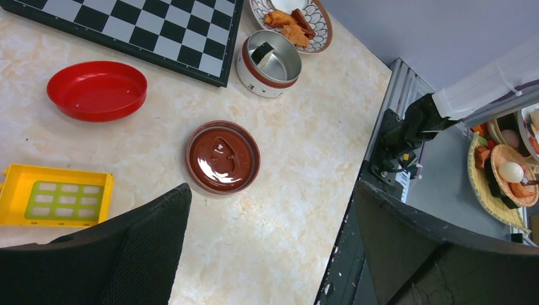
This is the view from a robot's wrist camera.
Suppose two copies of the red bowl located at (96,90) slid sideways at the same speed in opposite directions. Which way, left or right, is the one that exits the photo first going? left
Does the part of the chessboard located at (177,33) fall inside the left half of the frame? yes
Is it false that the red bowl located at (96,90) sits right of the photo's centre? yes
